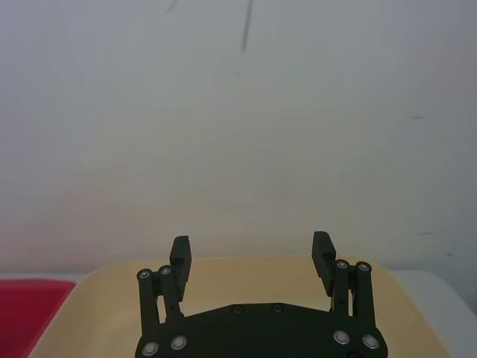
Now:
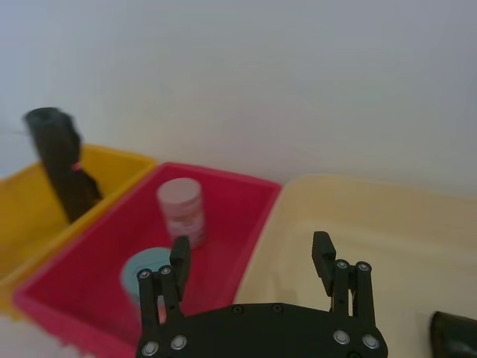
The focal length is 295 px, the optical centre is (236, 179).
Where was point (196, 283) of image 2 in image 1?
out of view
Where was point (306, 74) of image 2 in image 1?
[86, 165]
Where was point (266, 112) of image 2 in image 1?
[59, 204]
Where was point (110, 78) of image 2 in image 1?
out of view
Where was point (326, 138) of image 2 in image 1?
[128, 221]
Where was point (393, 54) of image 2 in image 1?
[157, 143]
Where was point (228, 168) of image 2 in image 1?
[38, 266]
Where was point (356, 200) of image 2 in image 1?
hidden
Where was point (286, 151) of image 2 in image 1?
[94, 239]
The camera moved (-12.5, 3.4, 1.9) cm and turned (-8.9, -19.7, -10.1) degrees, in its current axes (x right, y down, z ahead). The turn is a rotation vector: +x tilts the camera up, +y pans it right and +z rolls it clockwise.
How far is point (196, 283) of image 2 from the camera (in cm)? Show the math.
In image 1: out of view, so can't triangulate
Depth by eye ≈ 33.3 cm
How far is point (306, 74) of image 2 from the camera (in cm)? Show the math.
In image 1: (86, 165)
Lens distortion: small
Without the rotation = (86, 165) rotated by (8.9, 19.7, 10.1) degrees = (204, 106)
Shift in x = 204 - 306 = -102 px
Pixels from centre = 204 - 236 = -32 px
Depth = (focal length × move right - pixels from centre × move ahead) / shift = (295 × (-12.5) - (-32) × 1.9) / (-102) = (-3687.5 - (-60.8)) / (-102) = -3626.7 / (-102) = 35.6 cm
